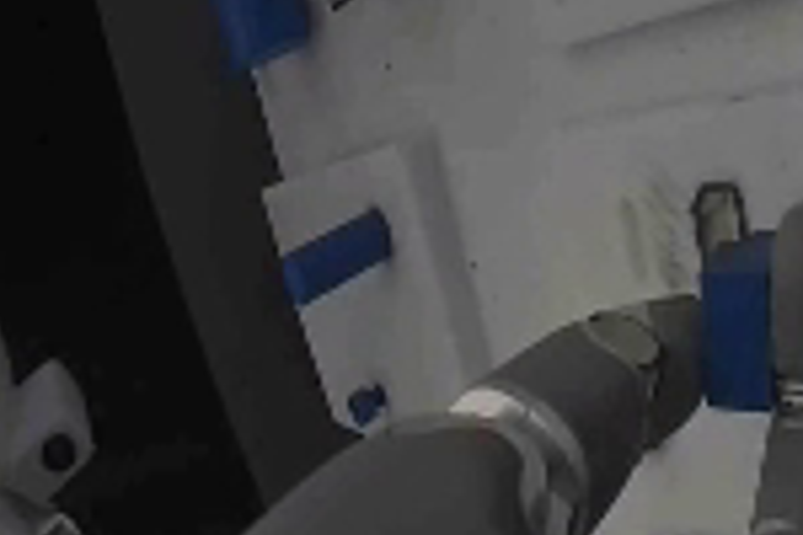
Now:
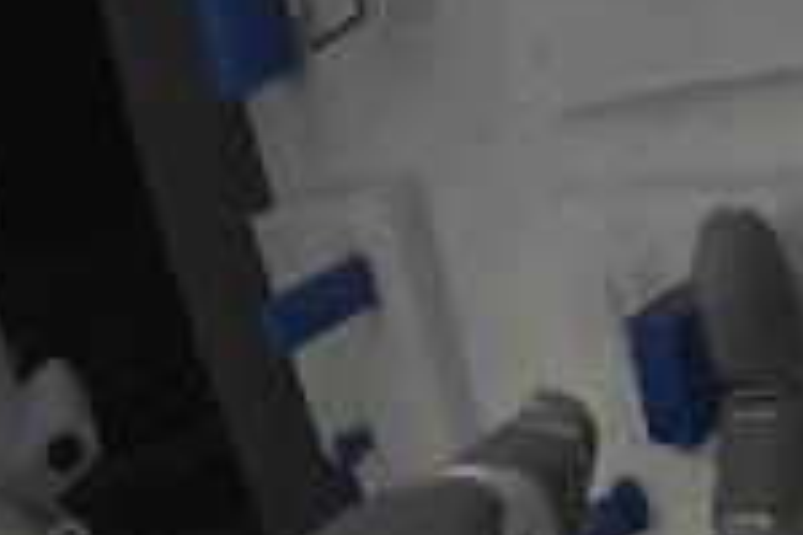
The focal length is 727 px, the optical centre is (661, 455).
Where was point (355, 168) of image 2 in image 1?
[369, 127]
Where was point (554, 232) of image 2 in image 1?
[568, 159]
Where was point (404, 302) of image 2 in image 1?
[419, 250]
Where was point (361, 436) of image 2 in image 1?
[374, 393]
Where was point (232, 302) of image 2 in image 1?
[232, 289]
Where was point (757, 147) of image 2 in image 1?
[758, 61]
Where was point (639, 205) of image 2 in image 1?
[650, 123]
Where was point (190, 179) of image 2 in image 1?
[193, 164]
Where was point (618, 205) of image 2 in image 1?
[630, 125]
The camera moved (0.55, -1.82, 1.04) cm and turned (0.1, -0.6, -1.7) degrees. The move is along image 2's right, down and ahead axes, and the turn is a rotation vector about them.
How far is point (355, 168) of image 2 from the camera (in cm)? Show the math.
Same point in image 1: (369, 127)
Lens distortion: too large to triangulate
Depth by eye ≈ 23.8 cm
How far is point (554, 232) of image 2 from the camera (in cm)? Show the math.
Same point in image 1: (568, 159)
Lens distortion: too large to triangulate
Depth by eye ≈ 16.8 cm
